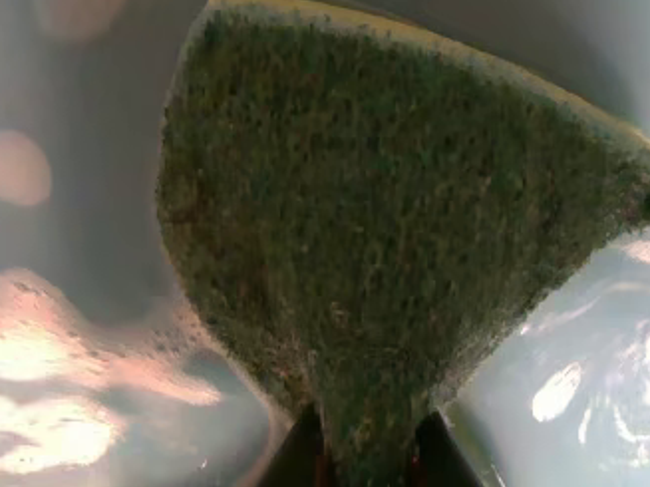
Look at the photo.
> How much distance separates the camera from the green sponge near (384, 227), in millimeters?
76 mm
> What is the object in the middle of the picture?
A green scouring sponge
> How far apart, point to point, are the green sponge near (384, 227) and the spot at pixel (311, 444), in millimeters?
28 mm
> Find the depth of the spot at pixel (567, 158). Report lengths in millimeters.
74 mm
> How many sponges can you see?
There is one sponge.
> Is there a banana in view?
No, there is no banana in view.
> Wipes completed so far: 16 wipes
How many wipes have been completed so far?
16 wipes have been completed so far.
